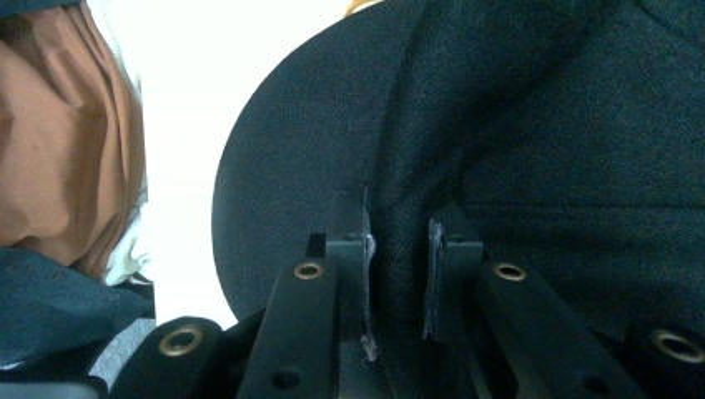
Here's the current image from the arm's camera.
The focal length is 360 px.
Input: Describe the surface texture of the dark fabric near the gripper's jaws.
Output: Fine woven texture
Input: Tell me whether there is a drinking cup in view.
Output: No, there is no drinking cup in view.
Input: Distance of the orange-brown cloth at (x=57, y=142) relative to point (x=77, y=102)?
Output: 4.5 cm
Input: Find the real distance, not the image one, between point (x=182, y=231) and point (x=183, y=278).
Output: 5.0 cm
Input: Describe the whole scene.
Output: A black two-fingered gripper reaches in from the bottom edge over dark fabric with a fold running between its jaws. The fabric lies over a bright white surface with a rounded edge of dark material on the left. Further left are a bunched orange-brown cloth, some whitish fabric and more dark fabric.
